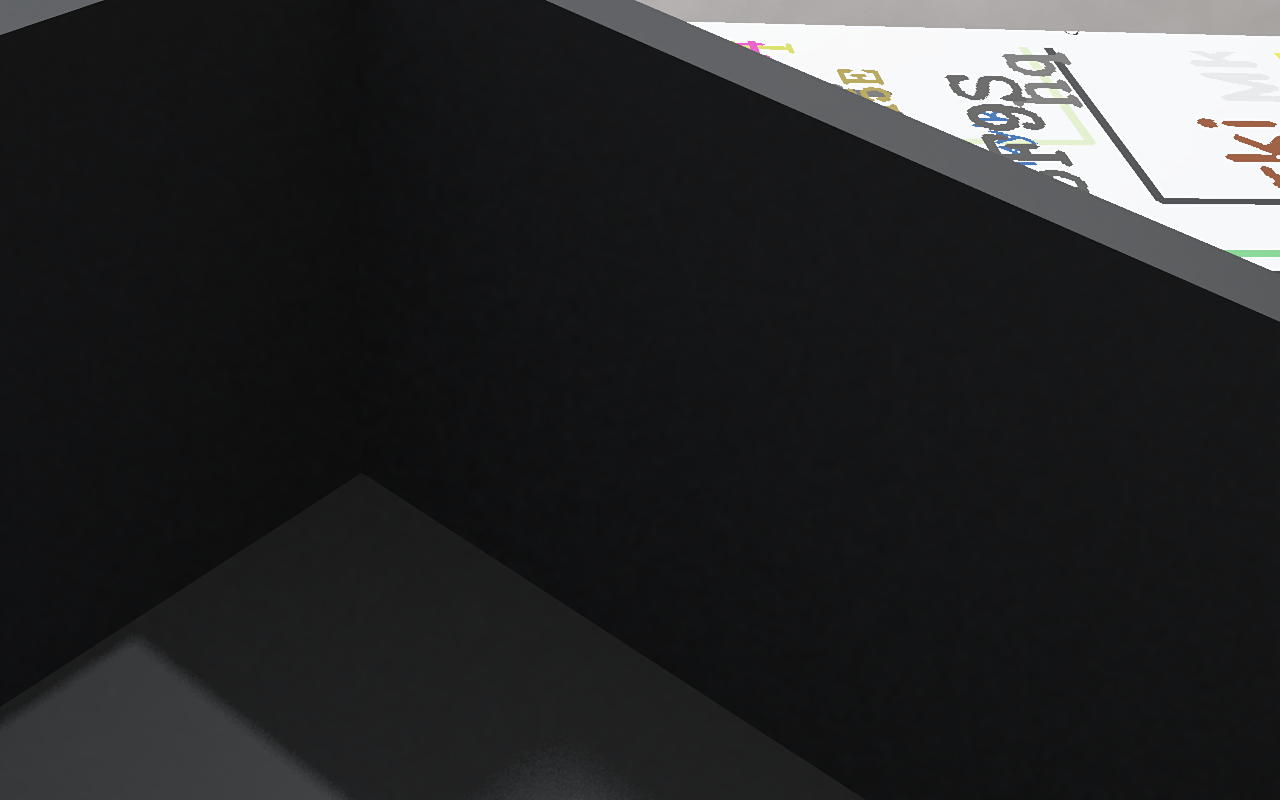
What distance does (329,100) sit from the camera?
271mm

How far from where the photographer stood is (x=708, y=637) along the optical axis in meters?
0.283

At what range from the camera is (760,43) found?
1.672ft

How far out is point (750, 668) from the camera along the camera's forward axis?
0.279 m

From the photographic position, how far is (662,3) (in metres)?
0.711

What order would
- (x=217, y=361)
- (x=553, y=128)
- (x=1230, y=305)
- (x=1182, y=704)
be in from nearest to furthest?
(x=1230, y=305), (x=1182, y=704), (x=553, y=128), (x=217, y=361)

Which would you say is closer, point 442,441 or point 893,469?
point 893,469

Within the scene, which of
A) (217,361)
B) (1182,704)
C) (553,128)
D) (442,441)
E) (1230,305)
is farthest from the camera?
(442,441)

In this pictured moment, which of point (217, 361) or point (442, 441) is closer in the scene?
point (217, 361)

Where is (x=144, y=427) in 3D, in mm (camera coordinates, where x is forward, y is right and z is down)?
(271, -83, 5)

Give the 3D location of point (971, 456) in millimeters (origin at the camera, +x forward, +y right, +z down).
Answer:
(228, 47, 8)

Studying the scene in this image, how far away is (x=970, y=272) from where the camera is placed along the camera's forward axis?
21.4 centimetres

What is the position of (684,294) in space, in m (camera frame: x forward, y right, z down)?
(0.249, 0.007, -0.016)

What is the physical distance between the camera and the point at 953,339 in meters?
0.220

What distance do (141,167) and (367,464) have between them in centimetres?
9.7

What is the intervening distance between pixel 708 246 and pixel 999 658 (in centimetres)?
7.5

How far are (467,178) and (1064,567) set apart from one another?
0.375 feet

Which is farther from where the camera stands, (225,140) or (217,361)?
(217,361)

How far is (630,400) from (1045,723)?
0.271 ft

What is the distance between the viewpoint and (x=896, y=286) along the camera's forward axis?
0.222 meters

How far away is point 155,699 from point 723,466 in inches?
4.19

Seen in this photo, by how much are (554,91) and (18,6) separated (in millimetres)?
77

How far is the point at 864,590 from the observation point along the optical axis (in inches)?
9.96
